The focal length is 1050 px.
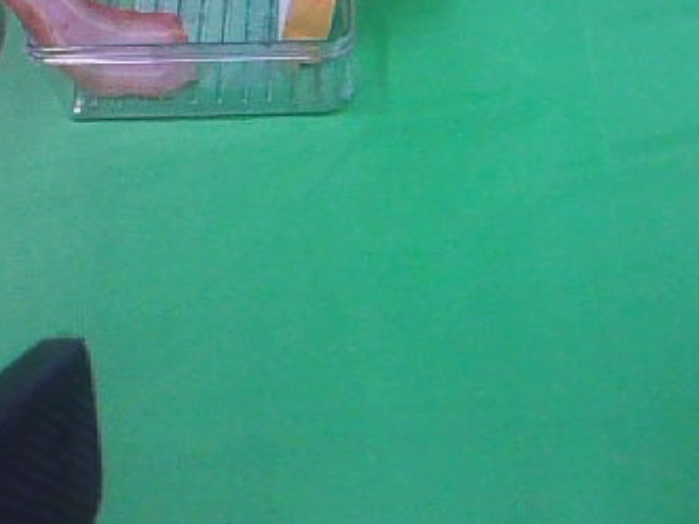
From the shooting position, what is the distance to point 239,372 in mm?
396

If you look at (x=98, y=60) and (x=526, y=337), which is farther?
(x=98, y=60)

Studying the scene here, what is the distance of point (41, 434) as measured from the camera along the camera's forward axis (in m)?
0.105

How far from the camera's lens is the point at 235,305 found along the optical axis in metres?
0.411

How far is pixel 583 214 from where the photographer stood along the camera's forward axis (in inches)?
16.95

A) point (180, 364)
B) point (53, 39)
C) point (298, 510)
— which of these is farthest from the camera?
point (53, 39)

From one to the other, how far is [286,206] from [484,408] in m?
0.116

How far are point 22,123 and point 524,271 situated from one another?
0.737ft

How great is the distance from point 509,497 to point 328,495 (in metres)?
0.061

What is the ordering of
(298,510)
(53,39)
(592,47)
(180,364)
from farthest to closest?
(592,47) > (53,39) > (180,364) > (298,510)

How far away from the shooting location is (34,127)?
460 mm

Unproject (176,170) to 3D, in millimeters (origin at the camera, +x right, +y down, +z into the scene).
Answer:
(-73, -39, 446)

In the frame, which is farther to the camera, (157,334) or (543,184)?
(543,184)

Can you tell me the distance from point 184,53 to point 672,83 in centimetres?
21.8

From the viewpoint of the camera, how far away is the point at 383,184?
44.0 centimetres

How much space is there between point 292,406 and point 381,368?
3.5 cm

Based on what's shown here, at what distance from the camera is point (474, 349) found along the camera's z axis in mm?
399

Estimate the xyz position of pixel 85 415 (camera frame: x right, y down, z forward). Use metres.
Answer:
(-0.028, 0.016, 0.119)

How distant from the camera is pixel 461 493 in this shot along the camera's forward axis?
14.60 inches

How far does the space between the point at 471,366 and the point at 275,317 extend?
76mm

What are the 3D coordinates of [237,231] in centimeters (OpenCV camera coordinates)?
(-4.5, -1.3, 42.9)

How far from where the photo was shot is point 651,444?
1.240 feet

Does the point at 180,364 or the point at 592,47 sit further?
the point at 592,47
